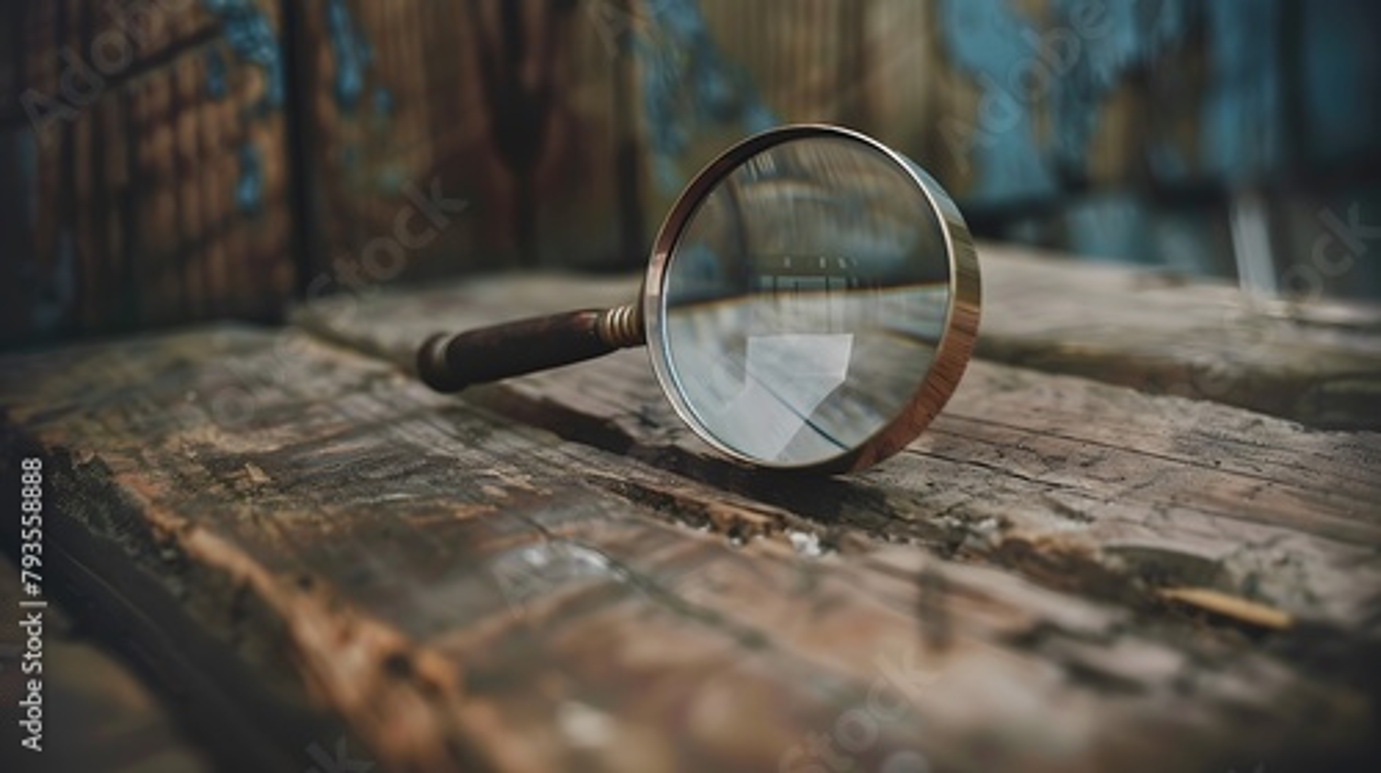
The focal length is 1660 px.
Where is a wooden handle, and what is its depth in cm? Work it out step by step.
Position in the image: (517, 349)
Edges: (418, 368), (639, 340)
Size in the image = sqrt((639 - 418)^2 + (368 - 340)^2) = 223 px
Actual size ≈ 6.0 cm
Depth = focal length * actual size / size in the image = 1660 * 6.0 / 223 = 44.7 cm
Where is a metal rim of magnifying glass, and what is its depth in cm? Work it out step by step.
Position in the image: (945, 346)
Edges: (658, 233), (968, 363)
Size in the image = sqrt((968 - 658)^2 + (363 - 233)^2) = 336 px
Actual size ≈ 7.5 cm
Depth = focal length * actual size / size in the image = 1660 * 7.5 / 336 = 37.1 cm
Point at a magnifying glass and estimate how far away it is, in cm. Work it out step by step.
Position in the image: (777, 307)
Edges: (418, 374), (976, 269)
Size in the image = sqrt((976 - 418)^2 + (374 - 269)^2) = 568 px
Actual size ≈ 14.0 cm
Depth = focal length * actual size / size in the image = 1660 * 14.0 / 568 = 40.9 cm
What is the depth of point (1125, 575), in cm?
34.5
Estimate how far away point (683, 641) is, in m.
0.320
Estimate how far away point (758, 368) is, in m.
0.415
